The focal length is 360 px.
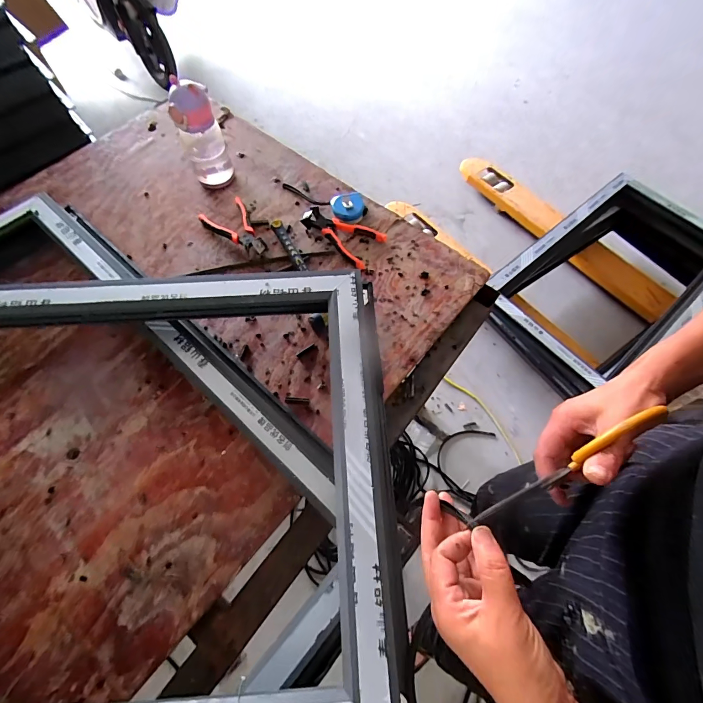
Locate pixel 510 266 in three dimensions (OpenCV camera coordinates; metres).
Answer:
(0.556, -0.296, 1.252)

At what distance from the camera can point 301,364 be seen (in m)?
0.614

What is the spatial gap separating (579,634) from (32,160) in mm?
1699

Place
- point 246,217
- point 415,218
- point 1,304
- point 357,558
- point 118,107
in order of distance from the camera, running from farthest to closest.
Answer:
point 118,107 → point 415,218 → point 246,217 → point 1,304 → point 357,558

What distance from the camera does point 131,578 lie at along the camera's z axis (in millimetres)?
480

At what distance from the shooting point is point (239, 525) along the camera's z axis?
0.508 metres

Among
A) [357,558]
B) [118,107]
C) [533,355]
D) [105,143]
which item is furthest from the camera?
[118,107]

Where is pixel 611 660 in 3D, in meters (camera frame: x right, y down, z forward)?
(0.251, 0.298, 0.345)

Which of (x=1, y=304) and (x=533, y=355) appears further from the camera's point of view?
(x=533, y=355)

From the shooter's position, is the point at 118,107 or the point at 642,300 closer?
the point at 642,300

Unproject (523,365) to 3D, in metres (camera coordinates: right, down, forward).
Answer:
(0.681, 0.057, 1.415)

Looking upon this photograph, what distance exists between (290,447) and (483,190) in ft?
6.002

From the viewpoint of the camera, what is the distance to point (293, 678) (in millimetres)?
374

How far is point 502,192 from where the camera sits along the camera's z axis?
1799 millimetres

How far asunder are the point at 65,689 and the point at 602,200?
1.926m

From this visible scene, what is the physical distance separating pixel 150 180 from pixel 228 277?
0.469m

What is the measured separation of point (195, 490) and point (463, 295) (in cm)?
55.1

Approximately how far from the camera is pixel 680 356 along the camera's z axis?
1.032ft

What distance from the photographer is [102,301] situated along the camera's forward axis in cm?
46.8

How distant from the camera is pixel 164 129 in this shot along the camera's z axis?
0.845 metres

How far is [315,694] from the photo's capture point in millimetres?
319

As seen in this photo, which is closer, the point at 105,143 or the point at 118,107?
the point at 105,143

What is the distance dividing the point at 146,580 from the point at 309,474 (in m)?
0.268
